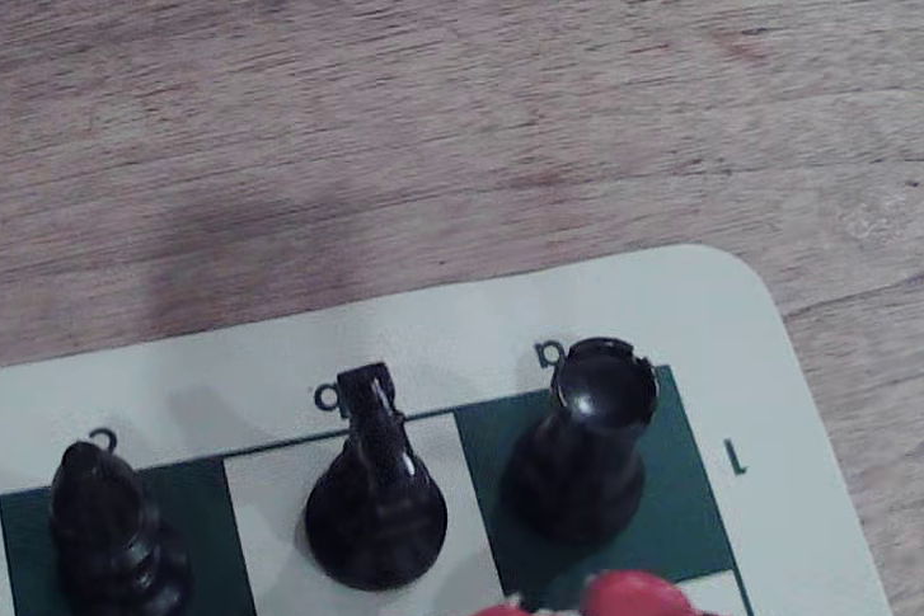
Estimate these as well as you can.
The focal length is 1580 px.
If the image were mirrored left to right before planning, on which side, left or right, would the black bishop appear? Answer: right
An arrow drawn on the photo from the black rook to the knight points which way horizontally, right or left? Answer: left
As the camera sees it, on which side, right or left, is the knight free to be touched without a sideways swipe also catching the black bishop? Answer: right
Cropping in from just one edge, from which edge, bottom or top, would the black rook survive longer than the black bishop? Answer: bottom
Picture a shutter sliding down over the image from the top. Which gets covered first: the black rook or the black bishop? Answer: the black rook
